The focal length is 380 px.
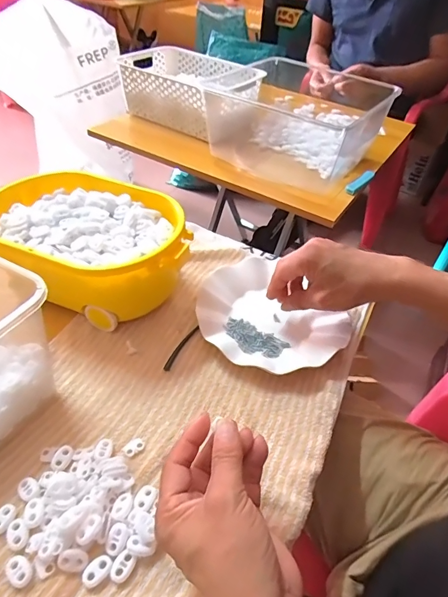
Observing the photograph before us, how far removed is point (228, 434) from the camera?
0.28 metres

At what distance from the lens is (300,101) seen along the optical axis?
3.585 feet

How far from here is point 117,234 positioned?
0.45 metres

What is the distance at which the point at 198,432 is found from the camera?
29.3 cm

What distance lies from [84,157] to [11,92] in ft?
0.89

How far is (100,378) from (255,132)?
2.239 feet

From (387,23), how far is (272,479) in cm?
131.6

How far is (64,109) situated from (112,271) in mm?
1116

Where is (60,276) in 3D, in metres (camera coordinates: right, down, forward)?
(-0.168, -0.022, 0.402)

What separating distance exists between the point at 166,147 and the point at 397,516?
775 millimetres

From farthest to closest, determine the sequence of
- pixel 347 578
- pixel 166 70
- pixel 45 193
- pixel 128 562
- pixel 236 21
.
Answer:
pixel 236 21, pixel 166 70, pixel 45 193, pixel 347 578, pixel 128 562

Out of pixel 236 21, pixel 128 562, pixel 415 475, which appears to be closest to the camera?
pixel 128 562

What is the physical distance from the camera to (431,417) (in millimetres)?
453

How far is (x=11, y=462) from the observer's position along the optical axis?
0.35 m

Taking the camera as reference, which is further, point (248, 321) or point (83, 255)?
point (248, 321)

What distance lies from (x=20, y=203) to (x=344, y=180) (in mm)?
591

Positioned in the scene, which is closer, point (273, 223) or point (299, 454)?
point (299, 454)

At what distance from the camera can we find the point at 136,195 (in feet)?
1.64

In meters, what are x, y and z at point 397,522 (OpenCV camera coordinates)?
(0.177, 0.228, 0.380)

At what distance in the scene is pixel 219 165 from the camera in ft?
2.55

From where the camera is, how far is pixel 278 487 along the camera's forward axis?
0.34 metres

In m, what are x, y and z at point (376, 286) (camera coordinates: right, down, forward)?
(0.157, -0.013, 0.389)

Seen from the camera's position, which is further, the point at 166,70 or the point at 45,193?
the point at 166,70
